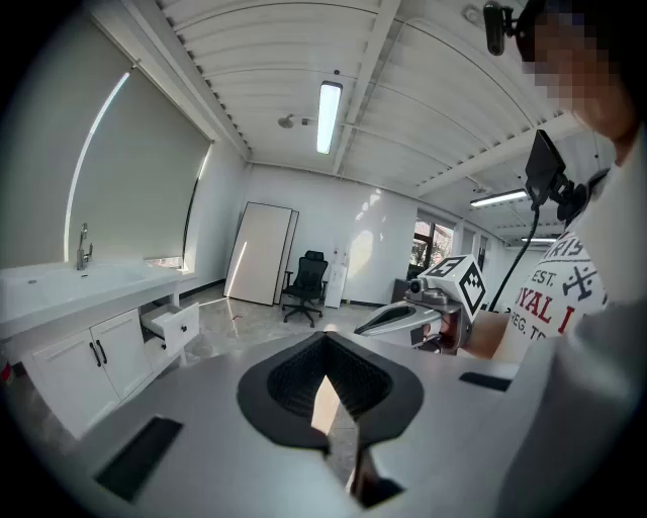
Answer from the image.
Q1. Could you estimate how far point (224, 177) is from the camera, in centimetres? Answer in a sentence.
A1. The depth of point (224, 177) is 238.3 cm.

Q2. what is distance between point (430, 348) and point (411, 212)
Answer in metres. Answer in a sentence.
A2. Measured in 3D, the distance from point (430, 348) to point (411, 212) is 3.956 m.

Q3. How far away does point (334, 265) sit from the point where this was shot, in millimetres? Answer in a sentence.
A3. The camera sees point (334, 265) at a depth of 2999 mm.

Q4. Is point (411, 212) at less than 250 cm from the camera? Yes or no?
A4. no

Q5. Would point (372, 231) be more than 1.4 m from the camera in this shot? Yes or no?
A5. yes

